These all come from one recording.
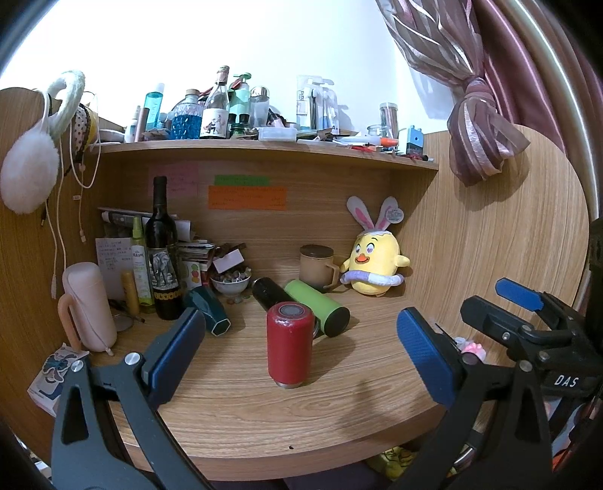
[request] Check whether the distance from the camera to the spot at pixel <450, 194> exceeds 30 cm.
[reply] Yes.
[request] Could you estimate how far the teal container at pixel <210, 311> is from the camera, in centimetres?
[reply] 39.8
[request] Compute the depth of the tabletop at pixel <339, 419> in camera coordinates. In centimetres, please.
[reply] 24.1
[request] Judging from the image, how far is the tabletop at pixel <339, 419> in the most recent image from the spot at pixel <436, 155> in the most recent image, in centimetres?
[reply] 57.5
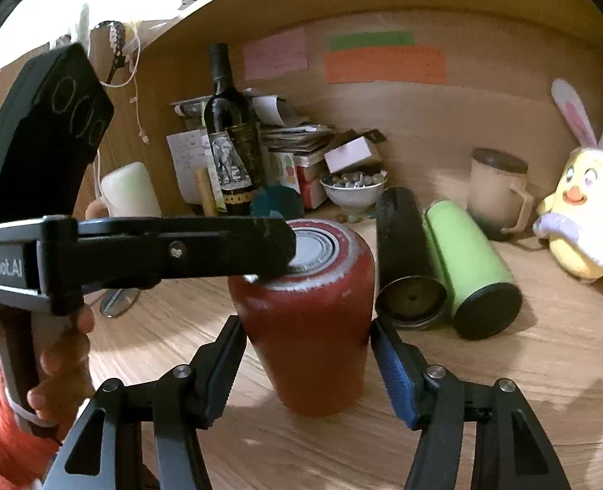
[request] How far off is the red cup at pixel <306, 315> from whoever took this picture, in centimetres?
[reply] 8.6
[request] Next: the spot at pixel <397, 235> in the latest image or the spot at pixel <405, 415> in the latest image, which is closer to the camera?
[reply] spot at pixel <405, 415> in the latest image
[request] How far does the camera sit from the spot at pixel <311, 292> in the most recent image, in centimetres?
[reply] 8.6
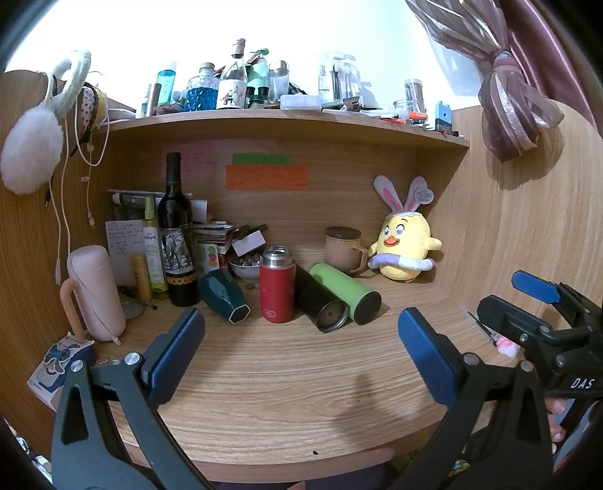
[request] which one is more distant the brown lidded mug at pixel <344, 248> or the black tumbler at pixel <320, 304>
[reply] brown lidded mug
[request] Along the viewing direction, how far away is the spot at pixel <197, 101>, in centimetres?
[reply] 32.1
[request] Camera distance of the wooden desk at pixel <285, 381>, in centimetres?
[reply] 27.0
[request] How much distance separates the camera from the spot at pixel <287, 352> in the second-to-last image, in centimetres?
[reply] 9.8
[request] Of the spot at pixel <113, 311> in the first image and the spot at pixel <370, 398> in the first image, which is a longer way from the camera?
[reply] spot at pixel <113, 311> in the first image
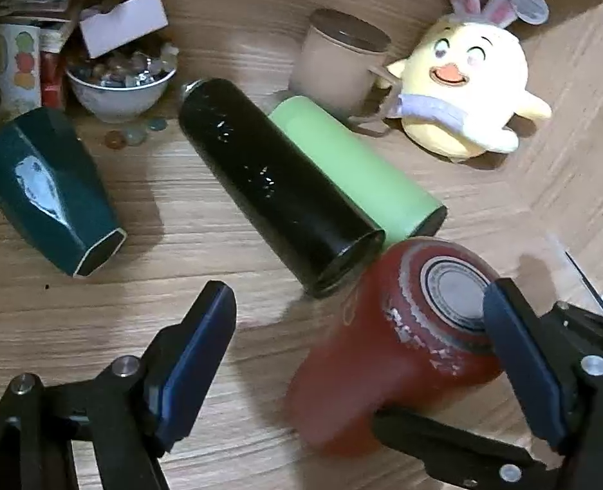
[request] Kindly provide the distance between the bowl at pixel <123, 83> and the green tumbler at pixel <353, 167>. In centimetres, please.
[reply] 20.3
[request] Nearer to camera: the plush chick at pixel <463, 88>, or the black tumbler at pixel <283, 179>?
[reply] black tumbler
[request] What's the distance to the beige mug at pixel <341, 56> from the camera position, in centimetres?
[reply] 35.7
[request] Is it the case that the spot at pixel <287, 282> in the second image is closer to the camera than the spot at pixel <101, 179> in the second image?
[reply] Yes.
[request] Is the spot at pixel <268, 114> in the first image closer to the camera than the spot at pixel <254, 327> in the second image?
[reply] No.
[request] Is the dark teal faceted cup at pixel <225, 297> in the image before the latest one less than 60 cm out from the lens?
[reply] Yes.
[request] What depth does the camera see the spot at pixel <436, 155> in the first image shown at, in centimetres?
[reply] 46.6
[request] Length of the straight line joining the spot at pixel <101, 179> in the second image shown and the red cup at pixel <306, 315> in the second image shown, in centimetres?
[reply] 42.6
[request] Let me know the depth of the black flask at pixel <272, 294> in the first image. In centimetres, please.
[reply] 48.3
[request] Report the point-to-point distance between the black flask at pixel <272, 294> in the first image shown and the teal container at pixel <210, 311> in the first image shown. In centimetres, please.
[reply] 14.1
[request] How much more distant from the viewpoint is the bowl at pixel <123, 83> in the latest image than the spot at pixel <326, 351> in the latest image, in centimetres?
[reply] 13.4
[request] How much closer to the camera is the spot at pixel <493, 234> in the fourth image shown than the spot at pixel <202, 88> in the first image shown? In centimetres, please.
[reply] 10.6
